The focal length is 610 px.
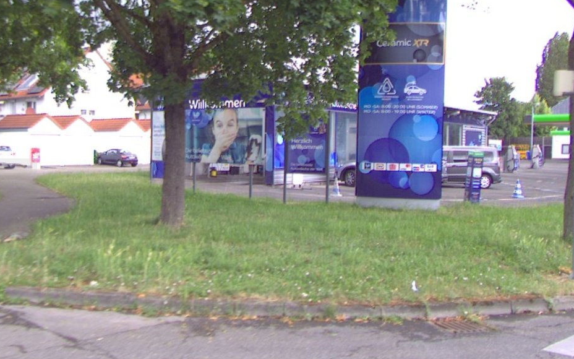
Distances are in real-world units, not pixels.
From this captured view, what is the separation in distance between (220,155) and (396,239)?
8900 mm

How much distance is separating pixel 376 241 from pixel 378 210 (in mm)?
5470

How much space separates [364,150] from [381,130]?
0.62 m

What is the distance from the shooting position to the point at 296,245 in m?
8.70

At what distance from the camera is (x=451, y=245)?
9486 millimetres

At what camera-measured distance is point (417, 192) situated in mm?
16001

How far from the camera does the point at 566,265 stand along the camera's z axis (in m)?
8.91

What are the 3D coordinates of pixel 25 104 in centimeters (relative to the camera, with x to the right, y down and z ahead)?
(-2307, -642, 5141)

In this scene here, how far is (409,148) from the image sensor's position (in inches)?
627

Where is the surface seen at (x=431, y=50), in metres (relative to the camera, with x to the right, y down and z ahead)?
(3.45, -3.05, 15.81)

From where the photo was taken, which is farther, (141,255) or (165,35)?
(165,35)

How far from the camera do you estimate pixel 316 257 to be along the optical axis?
789cm

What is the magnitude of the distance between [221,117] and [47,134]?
31.1 metres

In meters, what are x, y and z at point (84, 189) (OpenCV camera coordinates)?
(-5.61, 0.29, 16.43)

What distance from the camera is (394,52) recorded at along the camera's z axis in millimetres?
15811

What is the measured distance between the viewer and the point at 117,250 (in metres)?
6.77

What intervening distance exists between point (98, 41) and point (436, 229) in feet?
24.4

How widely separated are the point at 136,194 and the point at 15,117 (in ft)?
115

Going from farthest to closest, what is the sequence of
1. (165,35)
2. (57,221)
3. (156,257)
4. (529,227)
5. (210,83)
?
1. (210,83)
2. (529,227)
3. (57,221)
4. (165,35)
5. (156,257)

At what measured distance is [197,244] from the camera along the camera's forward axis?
778 cm

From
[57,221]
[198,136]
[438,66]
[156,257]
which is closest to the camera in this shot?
[156,257]

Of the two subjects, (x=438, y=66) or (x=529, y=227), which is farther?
(x=438, y=66)

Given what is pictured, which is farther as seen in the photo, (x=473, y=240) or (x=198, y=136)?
(x=198, y=136)
